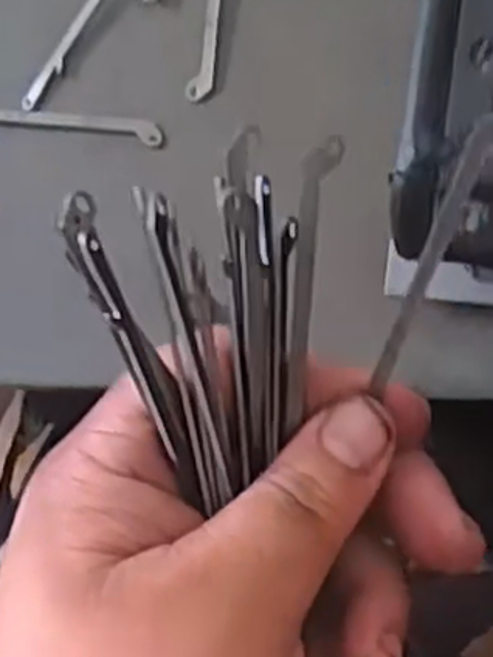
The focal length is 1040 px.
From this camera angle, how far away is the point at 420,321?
29.4 centimetres

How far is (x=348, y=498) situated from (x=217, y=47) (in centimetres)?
17.0

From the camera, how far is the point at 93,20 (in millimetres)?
329

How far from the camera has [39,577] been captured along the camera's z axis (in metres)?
0.188

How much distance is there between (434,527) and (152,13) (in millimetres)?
191

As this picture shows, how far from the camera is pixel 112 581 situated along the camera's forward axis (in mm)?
181

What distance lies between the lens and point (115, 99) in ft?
1.073

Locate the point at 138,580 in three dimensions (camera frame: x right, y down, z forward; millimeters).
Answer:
(-19, 45, 180)

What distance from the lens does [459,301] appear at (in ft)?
0.945

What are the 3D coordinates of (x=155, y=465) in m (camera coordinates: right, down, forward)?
(-0.018, 0.027, 0.201)

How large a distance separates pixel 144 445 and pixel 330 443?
0.037 metres

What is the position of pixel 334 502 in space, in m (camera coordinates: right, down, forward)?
(0.017, 0.034, 0.200)

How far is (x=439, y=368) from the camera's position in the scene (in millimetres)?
293

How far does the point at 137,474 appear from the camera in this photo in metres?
0.200

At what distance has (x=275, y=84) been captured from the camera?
323 mm
